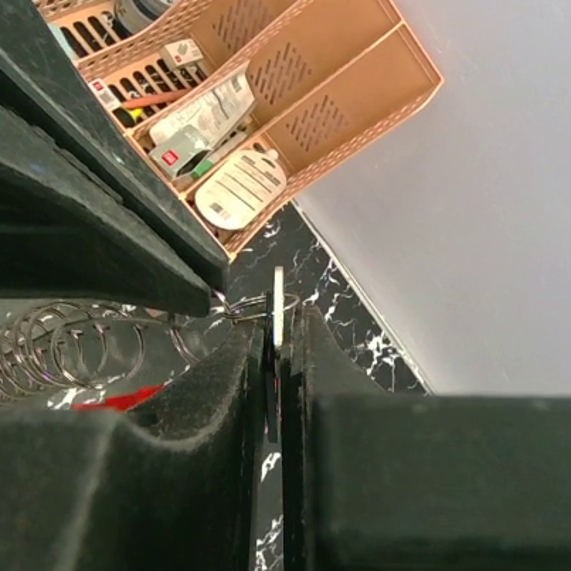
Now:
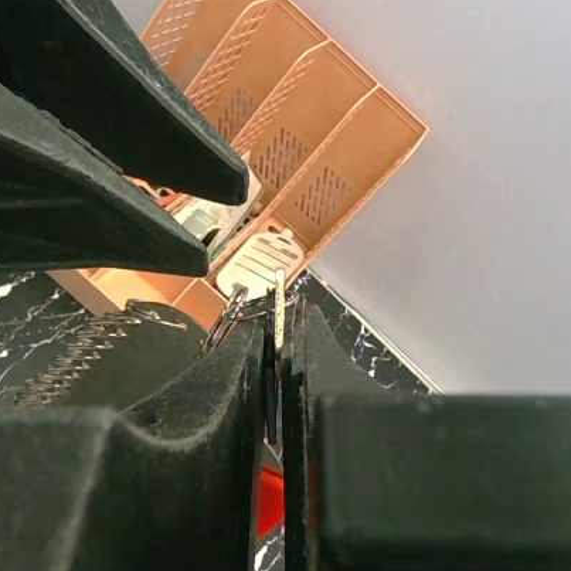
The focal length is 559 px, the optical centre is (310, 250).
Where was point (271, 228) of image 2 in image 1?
[256, 146]
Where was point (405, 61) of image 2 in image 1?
[436, 0]
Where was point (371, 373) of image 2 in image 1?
[332, 309]
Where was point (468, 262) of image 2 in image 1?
[448, 220]
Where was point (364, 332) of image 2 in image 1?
[331, 267]
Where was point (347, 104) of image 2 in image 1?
[365, 34]
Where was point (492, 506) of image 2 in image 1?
on the gripper
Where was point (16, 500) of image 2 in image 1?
on the gripper
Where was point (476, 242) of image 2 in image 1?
[462, 203]
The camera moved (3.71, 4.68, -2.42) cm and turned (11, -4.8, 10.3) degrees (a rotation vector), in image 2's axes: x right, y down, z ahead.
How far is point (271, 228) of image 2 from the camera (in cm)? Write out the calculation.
In image 1: (256, 146)
Lens distortion: small
Corrected for the turn = (256, 146) rotated by (-11, 4.8, -10.3) degrees = (296, 261)
Disparity in y = 261 - 228 = 33 px
Pixels from centre = 261 - 250 = 11 px
Depth = (focal length * move down - pixels from centre * move ahead) / disparity = (559 * 4.68 - 11 * (-2.42)) / 33 = (2616.12 - (-26.62)) / 33 = 2642.74 / 33 = 80.1 cm
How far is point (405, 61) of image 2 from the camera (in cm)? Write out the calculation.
In image 1: (436, 0)
Lens distortion: small
Corrected for the turn = (436, 0) rotated by (-11, 4.8, -10.3) degrees = (440, 95)
Disparity in x = 440 - 405 = 35 px
Pixels from centre = 440 - 310 = 130 px
Depth = (focal length * move right - pixels from centre * move ahead) / disparity = (559 * 3.71 - 130 * (-2.42)) / 35 = (2073.89 - (-314.6)) / 35 = 2388.49 / 35 = 68.2 cm
